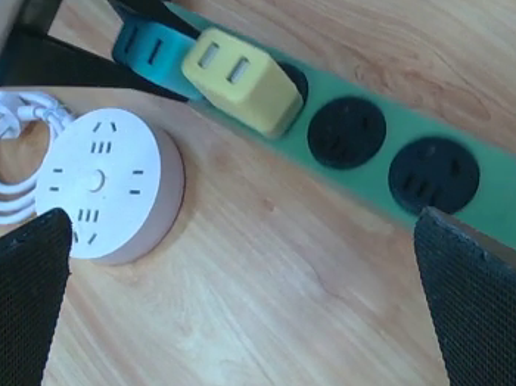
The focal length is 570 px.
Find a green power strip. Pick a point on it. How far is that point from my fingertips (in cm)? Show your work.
Where the fingertips would meet: at (244, 228), depth ≈ 14.9 cm
Green power strip: at (515, 205), depth ≈ 20.6 cm
Ahead = object depth − fingertip depth = 20.6 − 14.9 = 5.7 cm
Right of the fingertips ≈ 9.8 cm
Down from the fingertips ≈ 0.0 cm
Distance = √(ahead² + right² + down²) = √(5.7² + 9.8² + 0.0²) = 11.3 cm
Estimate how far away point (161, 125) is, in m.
0.394
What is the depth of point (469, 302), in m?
0.117
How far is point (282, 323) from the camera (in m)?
0.321
